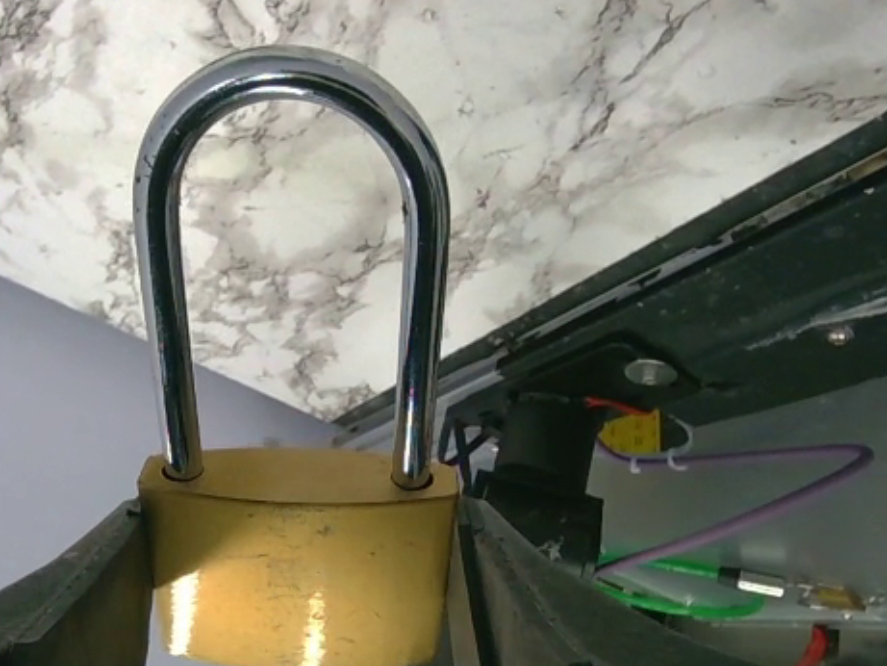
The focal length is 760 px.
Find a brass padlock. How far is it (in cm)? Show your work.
Location: (299, 559)
Edge pixels: (154, 362), (437, 357)
Apparent span = sqrt((437 - 154)^2 + (362 - 357)^2) = 283 px
Actual span: about 4.5 cm
Depth = focal length * actual span / apparent span = 760 * 4.5 / 283 = 12.1 cm
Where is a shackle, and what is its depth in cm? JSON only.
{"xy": [278, 72], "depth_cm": 9.6}
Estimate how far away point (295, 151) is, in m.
0.37
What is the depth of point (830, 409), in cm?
43.8
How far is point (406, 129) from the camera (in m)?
0.10
